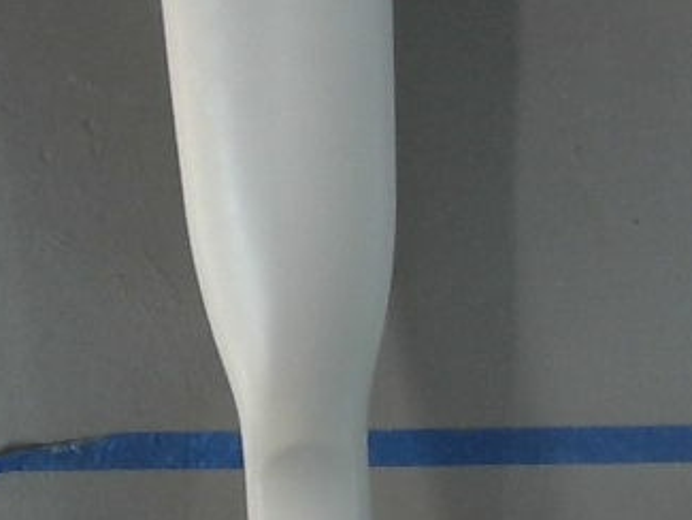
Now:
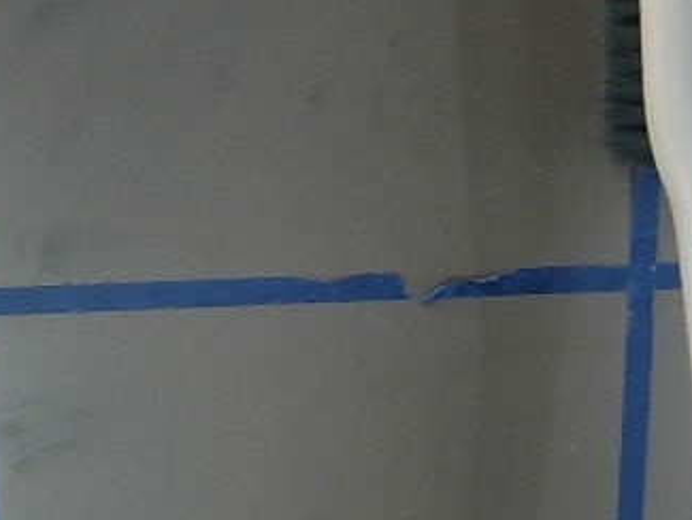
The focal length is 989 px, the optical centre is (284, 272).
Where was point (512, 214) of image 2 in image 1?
[94, 358]
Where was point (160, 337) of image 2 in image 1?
out of view
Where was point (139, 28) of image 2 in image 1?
out of view
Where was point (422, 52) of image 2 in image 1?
out of view
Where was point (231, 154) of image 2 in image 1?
out of view
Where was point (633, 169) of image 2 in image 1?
hidden
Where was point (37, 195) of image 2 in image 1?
out of view
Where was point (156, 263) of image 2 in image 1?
out of view
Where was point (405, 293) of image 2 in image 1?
out of view
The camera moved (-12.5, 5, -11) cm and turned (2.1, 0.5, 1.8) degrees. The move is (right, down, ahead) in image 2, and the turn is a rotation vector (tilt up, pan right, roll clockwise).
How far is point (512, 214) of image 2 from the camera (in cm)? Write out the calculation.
In image 1: (94, 358)
Lens distortion: small
Without the rotation = (94, 358) rotated by (-2.1, -0.5, -1.8) degrees = (88, 401)
Shift in x = 88 − 512 = -424 px
Pixels from centre = 88 − 284 = -196 px
Depth = (focal length × move right − pixels from centre × move ahead) / shift = (989 × (-12.5) − (-196) × (-11)) / (-424) = (-12362.5 − 2156) / (-424) = -14518.5 / (-424) = 34.2 cm
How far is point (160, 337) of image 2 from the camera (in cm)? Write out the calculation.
In image 1: out of view, so can't triangulate
Estimated depth ≈ 34.5 cm
